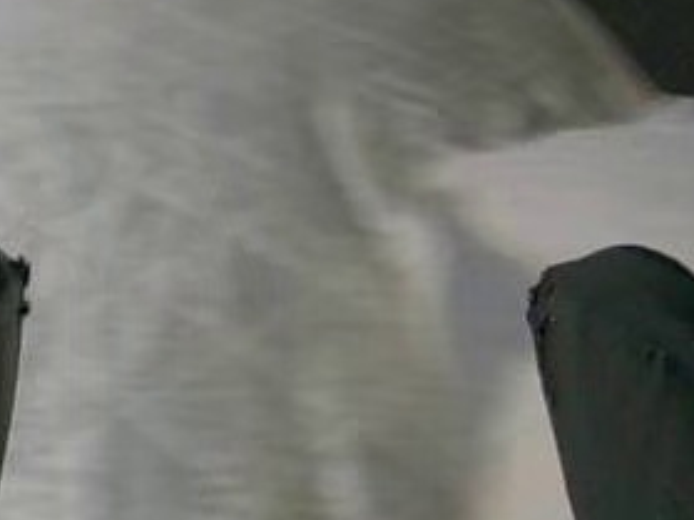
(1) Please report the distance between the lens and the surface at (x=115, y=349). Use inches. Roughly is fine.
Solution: The depth is 26 in.
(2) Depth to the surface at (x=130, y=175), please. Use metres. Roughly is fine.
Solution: Roughly 0.84 m.
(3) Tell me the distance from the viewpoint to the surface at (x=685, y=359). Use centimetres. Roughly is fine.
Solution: Around 8 cm.
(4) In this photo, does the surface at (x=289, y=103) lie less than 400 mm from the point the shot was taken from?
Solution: no
